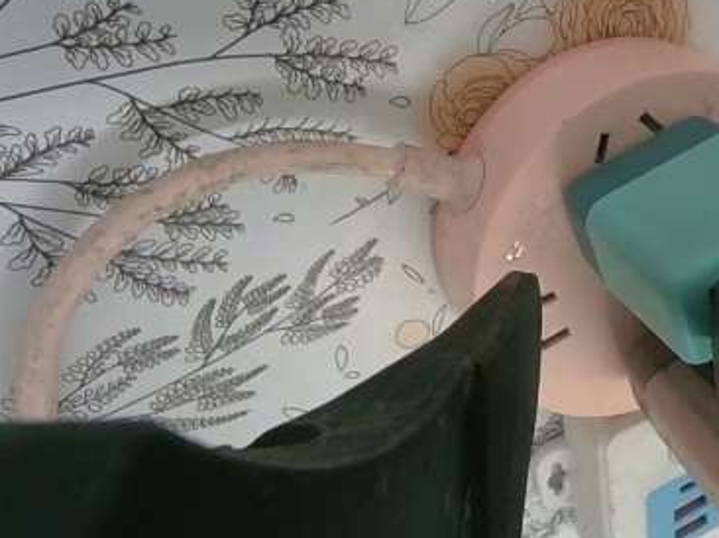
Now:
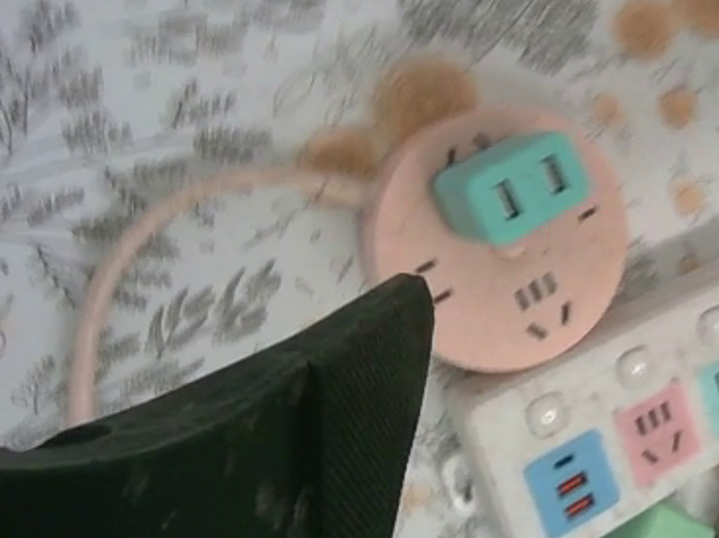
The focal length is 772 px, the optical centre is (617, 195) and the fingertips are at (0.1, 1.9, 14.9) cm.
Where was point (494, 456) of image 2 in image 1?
[621, 482]
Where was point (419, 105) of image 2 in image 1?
[615, 26]
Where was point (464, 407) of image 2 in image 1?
[600, 436]
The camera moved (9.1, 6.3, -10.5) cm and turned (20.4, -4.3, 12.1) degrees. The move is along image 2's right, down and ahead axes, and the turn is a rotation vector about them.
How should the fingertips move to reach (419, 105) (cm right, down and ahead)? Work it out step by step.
Match in image 1: (615, 26)
Lens distortion: small
Corrected for the turn = (615, 26) rotated by (-20.4, 4.3, -12.1) degrees = (667, 300)
Parallax in x = 667 - 419 = 248 px
Pixels from centre = 667 - 617 = 50 px
Depth = (focal length * move right - pixels from centre * move ahead) / parallax = (772 * 9.1 - 50 * (-10.5)) / 248 = (7025.2 - (-525)) / 248 = 7550.2 / 248 = 30.4 cm
Right of the camera = (x - centre x) * depth / focal length = (419 - 617) * 30.4 / 772 = -7.8 cm
Down from the camera = (y - centre y) * depth / focal length = (105 - 195) * 30.4 / 772 = -3.5 cm
From the fingertips = (right, down, depth) - fingertips = (-7.8, -3.5, 30.4) - (0.1, 1.9, 14.9) = (-7.9, -5.4, 15.5) cm
Would closing now pinch that exact spot? no
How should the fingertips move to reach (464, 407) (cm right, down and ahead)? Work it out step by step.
Match in image 1: (600, 436)
Lens distortion: small
Corrected for the turn = (600, 436) rotated by (-20.4, 4.3, -12.1) degrees = (756, 783)
Parallax in y = 783 - 407 = 376 px
Pixels from centre = 783 - 195 = 588 px
Depth = (focal length * move down - pixels from centre * move ahead) / parallax = (772 * 6.3 - 588 * (-10.5)) / 376 = (4863.6 - (-6174)) / 376 = 11037.6 / 376 = 29.4 cm
Right of the camera = (x - centre x) * depth / focal length = (464 - 617) * 29.4 / 772 = -5.8 cm
Down from the camera = (y - centre y) * depth / focal length = (407 - 195) * 29.4 / 772 = 8.1 cm
From the fingertips = (right, down, depth) - fingertips = (-5.8, 8.1, 29.4) - (0.1, 1.9, 14.9) = (-5.9, 6.2, 14.5) cm
Would closing now pinch that exact spot? no
